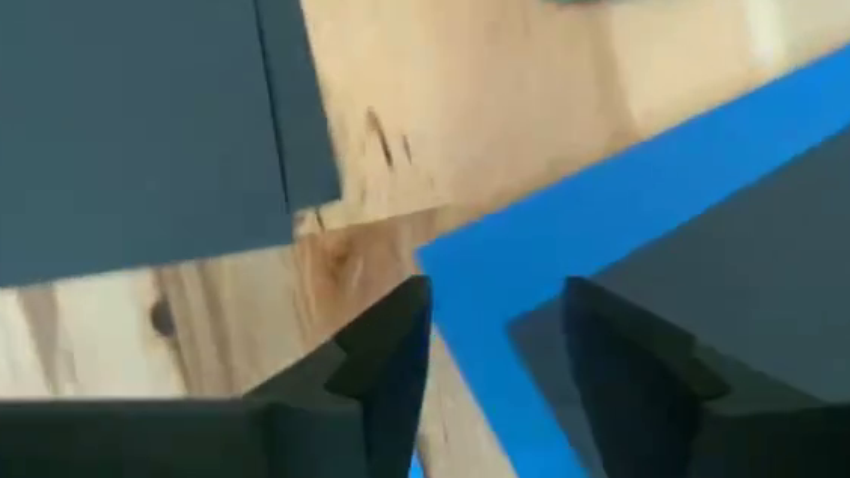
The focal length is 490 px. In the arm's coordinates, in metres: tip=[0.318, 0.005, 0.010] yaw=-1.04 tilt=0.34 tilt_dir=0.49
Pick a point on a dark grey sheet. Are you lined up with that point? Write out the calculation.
Dark grey sheet: at (796, 278)
Where the gripper would land: (500, 292)
Error right in the image ~ 0.082 m
Error up in the image ~ 0.003 m
Image right, in the arm's axes = (cos(yaw), sin(yaw)) = (cos(-1.04), sin(-1.04)) = (0.506, -0.862)
Image up, in the arm's axes = (-sin(yaw), cos(yaw)) = (0.862, 0.506)
Move = error right * image right + error up * image up = 0.082 * (0.506, -0.862) + 0.003 * (0.862, 0.506) = (0.044, -0.069) m
Goal = tip + move = (0.318, 0.005) + (0.044, -0.069) = (0.362, -0.064) m
Length of the move = sqrt(0.044**2 + (-0.069)**2) = 0.082 m
Lined up (within 0.02 m)? 0.082 >= 0.02, so no
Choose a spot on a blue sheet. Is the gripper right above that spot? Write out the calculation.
Blue sheet: at (498, 266)
Where the gripper would land: (500, 292)
Error right in the image ~ -0.001 m
Error up in the image ~ 0.006 m
Image right, in the arm's axes = (cos(yaw), sin(yaw)) = (cos(-1.04), sin(-1.04)) = (0.506, -0.862)
Image up, in the arm's axes = (-sin(yaw), cos(yaw)) = (0.862, 0.506)
Move = error right * image right + error up * image up = -0.001 * (0.506, -0.862) + 0.006 * (0.862, 0.506) = (0.005, 0.004) m
Goal = tip + move = (0.318, 0.005) + (0.005, 0.004) = (0.323, 0.009) m
Length of the move = sqrt(0.005**2 + 0.004**2) = 0.006 m
Lined up (within 0.02 m)? 0.006 < 0.02, so yes
